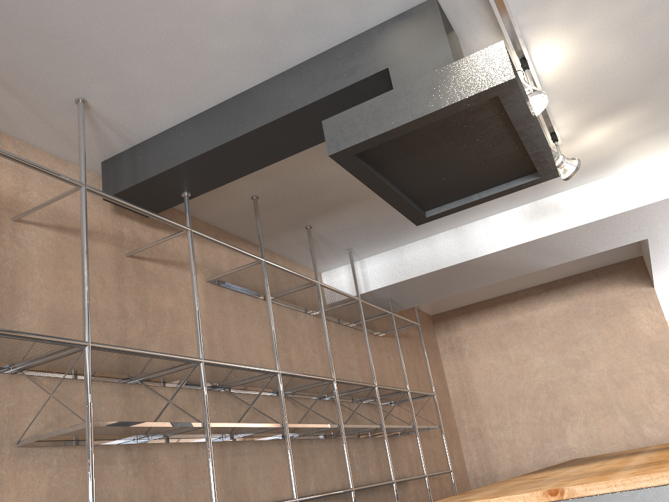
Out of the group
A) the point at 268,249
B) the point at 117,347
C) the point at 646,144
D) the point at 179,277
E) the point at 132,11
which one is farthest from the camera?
the point at 268,249

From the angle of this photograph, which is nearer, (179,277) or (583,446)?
(179,277)

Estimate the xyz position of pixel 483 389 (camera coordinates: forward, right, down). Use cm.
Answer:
(629, 151, 140)

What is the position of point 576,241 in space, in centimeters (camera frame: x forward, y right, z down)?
(409, 159, -6)

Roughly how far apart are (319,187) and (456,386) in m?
3.83

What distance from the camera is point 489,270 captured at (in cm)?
438

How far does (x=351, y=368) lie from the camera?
4.54 m

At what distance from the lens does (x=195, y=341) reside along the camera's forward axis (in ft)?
9.98

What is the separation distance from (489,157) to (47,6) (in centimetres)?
146

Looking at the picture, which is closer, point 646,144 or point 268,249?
point 646,144

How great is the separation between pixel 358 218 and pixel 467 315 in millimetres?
3192

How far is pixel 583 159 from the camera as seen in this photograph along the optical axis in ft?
11.5

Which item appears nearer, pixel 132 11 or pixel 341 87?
pixel 132 11

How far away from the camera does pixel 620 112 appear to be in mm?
3075

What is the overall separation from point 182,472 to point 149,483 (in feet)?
0.67

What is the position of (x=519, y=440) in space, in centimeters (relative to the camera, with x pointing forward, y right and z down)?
(602, 179, 184)

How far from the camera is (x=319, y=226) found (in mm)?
3773

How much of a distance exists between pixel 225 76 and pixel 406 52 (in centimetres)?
68

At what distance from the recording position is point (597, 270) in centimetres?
606

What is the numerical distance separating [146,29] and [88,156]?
829 millimetres

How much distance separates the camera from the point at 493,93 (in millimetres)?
1688

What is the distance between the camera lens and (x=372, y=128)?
5.92ft

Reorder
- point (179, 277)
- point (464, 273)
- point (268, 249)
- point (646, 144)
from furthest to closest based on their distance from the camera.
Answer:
point (464, 273) > point (268, 249) > point (646, 144) > point (179, 277)
